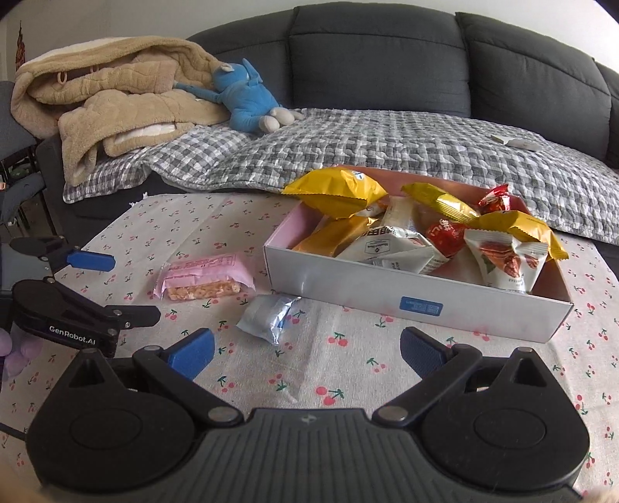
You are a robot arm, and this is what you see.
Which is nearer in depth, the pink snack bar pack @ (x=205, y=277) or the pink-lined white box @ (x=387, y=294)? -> the pink-lined white box
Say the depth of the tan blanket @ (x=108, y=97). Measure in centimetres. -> 55.3 cm
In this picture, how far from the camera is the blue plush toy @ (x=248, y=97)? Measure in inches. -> 25.5 in
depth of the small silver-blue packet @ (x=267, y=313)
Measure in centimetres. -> 21.2 cm
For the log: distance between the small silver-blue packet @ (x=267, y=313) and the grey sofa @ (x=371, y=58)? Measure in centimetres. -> 83.0 cm
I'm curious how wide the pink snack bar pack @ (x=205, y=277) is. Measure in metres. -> 0.037 m
